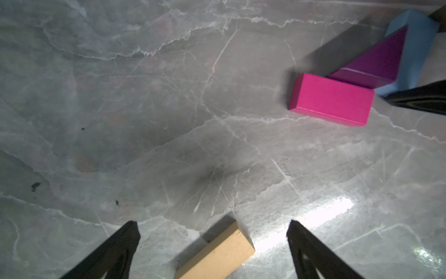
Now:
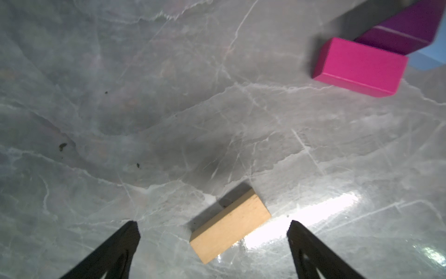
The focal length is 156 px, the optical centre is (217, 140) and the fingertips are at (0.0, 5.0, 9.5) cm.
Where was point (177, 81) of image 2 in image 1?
[156, 115]
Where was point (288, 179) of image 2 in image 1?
[272, 210]
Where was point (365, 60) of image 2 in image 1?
[336, 94]
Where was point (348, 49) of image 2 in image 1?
[319, 85]
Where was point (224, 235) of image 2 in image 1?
[209, 273]
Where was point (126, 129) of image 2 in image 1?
[104, 165]
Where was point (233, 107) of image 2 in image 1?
[213, 140]
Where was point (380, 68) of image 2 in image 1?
[351, 102]
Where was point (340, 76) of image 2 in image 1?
[314, 109]
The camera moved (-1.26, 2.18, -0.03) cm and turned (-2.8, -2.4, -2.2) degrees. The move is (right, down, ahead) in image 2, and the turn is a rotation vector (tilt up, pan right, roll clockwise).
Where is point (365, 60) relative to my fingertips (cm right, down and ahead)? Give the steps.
In image 1: (336, 94)
Lens distortion: small
Corrected for the turn = (336, 94) rotated by (2.8, 2.4, 2.2) degrees = (351, 89)
Shift in y = 89 - 60 = 29 px
Pixels from centre = 89 - 140 = -51 px
Depth = (focal length * move down - pixels from centre * move ahead) / shift = (156 * 2.18 - (-51) * (-0.03)) / 29 = (340.08 - 1.53) / 29 = 338.55 / 29 = 11.7 cm
Right of the camera ≈ 11.1 cm
Down from the camera ≈ -5.6 cm
Offset = (right, down, depth) - fingertips = (11.1, -5.6, 11.7) - (0.0, 5.0, 9.5) = (11.1, -10.6, 2.2) cm
If I closed now, would that point be between the fingertips? no
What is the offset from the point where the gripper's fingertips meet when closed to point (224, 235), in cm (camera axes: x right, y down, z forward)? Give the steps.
In image 1: (209, 273)
Lens distortion: small
Corrected for the turn = (209, 273) rotated by (2.8, 2.4, 2.2) degrees = (211, 260)
Shift in y = 260 - 235 = 25 px
Pixels from centre = 260 - 140 = 120 px
Depth = (focal length * move down - pixels from centre * move ahead) / shift = (156 * 2.18 - 120 * (-0.03)) / 25 = (340.08 - (-3.6)) / 25 = 343.68 / 25 = 13.7 cm
Right of the camera ≈ 0.6 cm
Down from the camera ≈ 7.8 cm
Offset = (right, down, depth) - fingertips = (0.6, 7.8, 13.7) - (0.0, 5.0, 9.5) = (0.6, 2.8, 4.2) cm
If I closed now, would that point be between the fingertips? no
